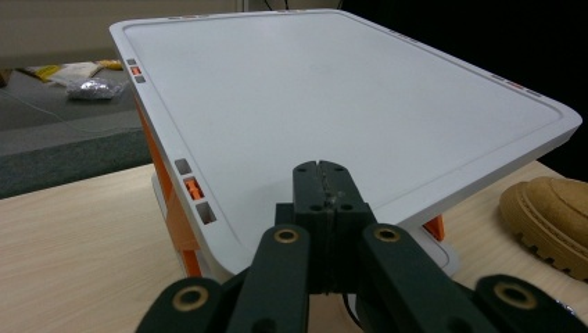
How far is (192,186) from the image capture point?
113mm

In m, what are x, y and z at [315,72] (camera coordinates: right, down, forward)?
(0.015, -0.065, 0.208)

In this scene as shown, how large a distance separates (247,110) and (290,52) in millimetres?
95

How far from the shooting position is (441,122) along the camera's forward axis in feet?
0.559

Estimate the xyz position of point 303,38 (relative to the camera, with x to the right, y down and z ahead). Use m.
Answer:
(0.008, -0.112, 0.259)

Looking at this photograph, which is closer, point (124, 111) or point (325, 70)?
point (325, 70)

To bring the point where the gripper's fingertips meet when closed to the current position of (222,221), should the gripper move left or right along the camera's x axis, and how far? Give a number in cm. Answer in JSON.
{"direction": "left", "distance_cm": 3.0}

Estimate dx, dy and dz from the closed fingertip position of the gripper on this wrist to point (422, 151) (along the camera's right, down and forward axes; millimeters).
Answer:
(53, -15, 33)

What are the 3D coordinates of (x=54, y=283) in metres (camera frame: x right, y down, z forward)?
(-0.199, 0.097, 0.249)

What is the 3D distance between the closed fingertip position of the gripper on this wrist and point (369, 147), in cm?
4.0

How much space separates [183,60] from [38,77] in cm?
215.4

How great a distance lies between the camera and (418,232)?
1.039ft

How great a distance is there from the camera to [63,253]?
0.885 feet

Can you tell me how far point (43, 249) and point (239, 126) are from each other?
256mm

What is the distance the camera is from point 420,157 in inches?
5.63

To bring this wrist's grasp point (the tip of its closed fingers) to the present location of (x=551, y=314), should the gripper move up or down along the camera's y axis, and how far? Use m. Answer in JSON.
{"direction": "down", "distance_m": 0.017}

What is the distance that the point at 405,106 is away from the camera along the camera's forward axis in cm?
18.4

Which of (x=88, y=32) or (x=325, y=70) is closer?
(x=325, y=70)

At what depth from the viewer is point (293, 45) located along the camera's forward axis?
245mm

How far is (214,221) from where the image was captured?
0.289 ft

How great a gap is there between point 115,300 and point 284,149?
21.6 cm

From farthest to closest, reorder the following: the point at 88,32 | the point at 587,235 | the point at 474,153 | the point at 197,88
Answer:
the point at 88,32 > the point at 587,235 > the point at 197,88 > the point at 474,153

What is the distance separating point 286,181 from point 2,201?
0.357 meters

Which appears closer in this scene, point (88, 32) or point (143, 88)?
point (143, 88)

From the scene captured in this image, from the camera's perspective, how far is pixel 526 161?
0.512 feet

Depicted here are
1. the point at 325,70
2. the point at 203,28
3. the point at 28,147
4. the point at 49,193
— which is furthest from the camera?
the point at 28,147

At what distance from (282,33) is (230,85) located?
0.109 meters
